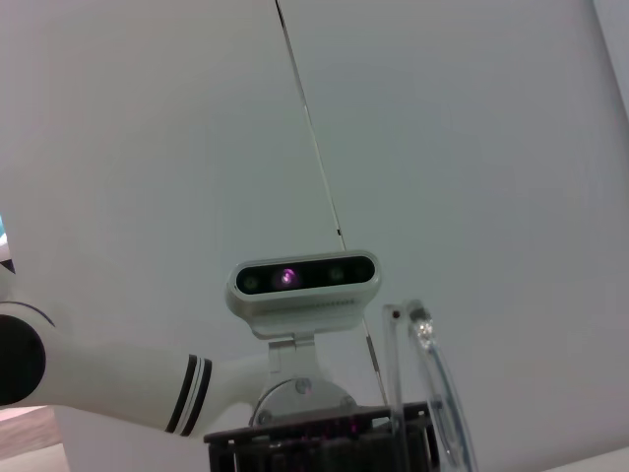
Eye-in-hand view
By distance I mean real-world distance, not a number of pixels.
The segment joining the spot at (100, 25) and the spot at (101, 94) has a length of 84 millimeters.
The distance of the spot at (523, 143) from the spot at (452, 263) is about 172 millimeters.
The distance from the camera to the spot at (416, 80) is 734 millimeters.
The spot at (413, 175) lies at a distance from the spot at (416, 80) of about 118 millimeters.
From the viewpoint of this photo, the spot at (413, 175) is 729 millimeters away.
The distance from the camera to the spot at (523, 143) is 734 millimeters.
